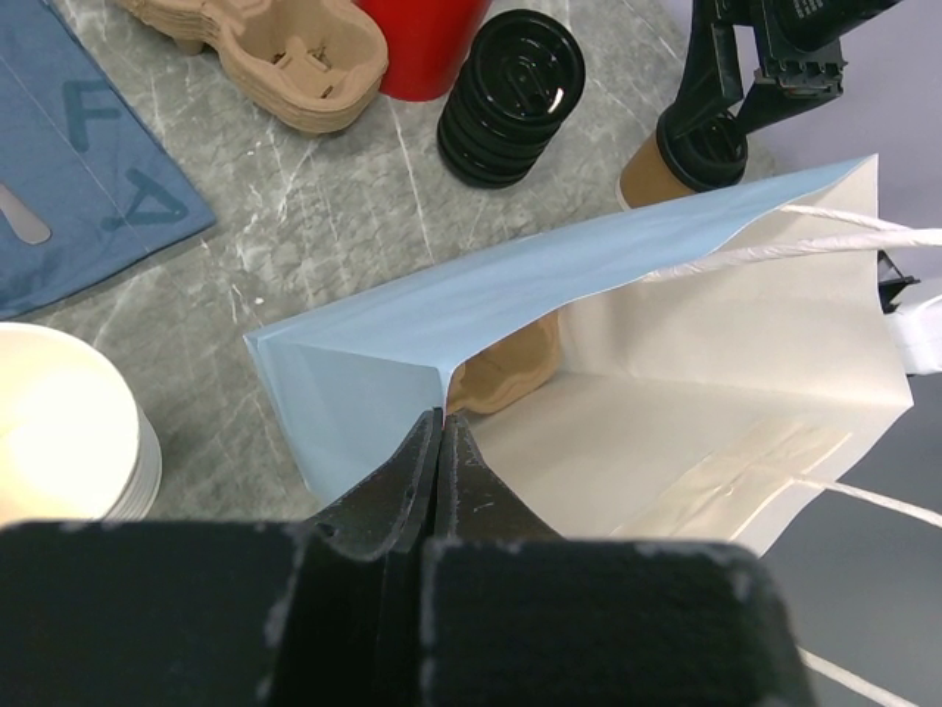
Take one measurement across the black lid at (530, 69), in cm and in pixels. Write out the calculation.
Actual size ≈ 8.7 cm
Endpoints: (475, 42), (580, 95)
Size in the image = √((580 - 475)² + (95 - 42)²) = 118 px
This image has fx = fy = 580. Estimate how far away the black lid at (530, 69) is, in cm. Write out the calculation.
Depth = focal length × actual size / size in the image = 580 × 8.7 / 118 = 42.8 cm
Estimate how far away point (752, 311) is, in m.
0.291
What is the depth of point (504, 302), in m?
0.181
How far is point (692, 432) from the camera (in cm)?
29.7
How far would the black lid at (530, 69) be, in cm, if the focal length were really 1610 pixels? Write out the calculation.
Depth = focal length × actual size / size in the image = 1610 × 8.7 / 118 = 118.7 cm
